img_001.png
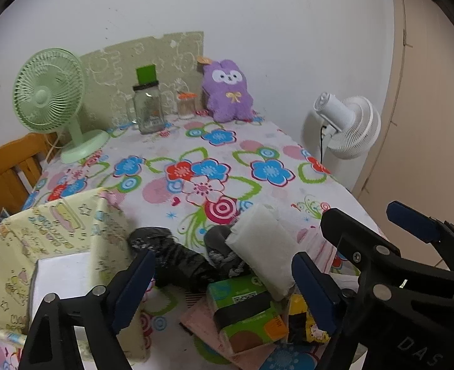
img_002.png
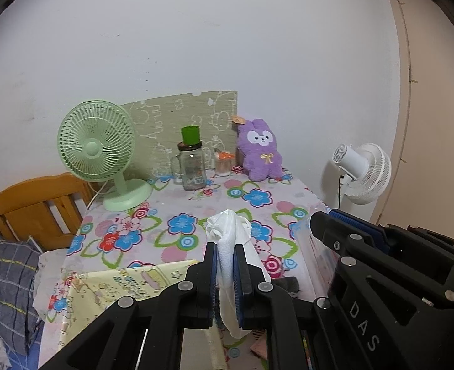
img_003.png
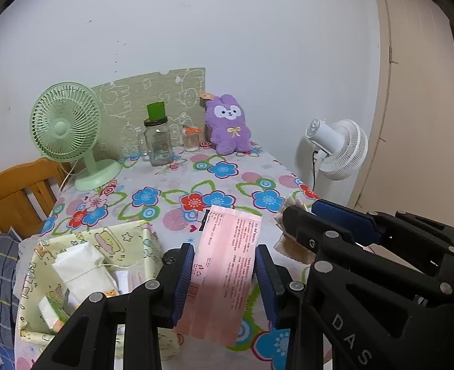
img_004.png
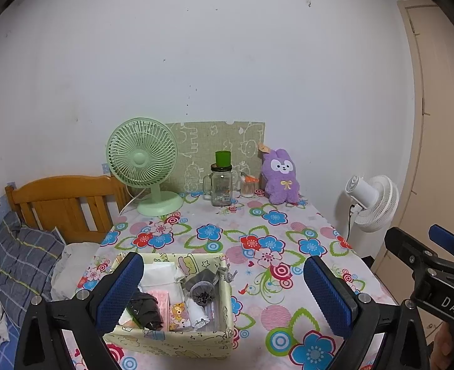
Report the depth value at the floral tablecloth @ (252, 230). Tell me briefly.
It's roughly 21.3 inches from the lens.
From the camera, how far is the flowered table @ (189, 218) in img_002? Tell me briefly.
It's about 18.5 inches away.
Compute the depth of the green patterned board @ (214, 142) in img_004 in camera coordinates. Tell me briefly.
Looks like 29.2 inches.
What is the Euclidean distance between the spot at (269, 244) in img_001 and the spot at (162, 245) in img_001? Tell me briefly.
The distance is about 4.4 inches.
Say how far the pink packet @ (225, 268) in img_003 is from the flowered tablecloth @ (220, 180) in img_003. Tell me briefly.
Roughly 15.2 inches.
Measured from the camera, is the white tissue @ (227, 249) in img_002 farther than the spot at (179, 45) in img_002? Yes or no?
No
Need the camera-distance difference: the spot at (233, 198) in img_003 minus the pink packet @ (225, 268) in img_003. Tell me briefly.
That's about 12.5 inches.
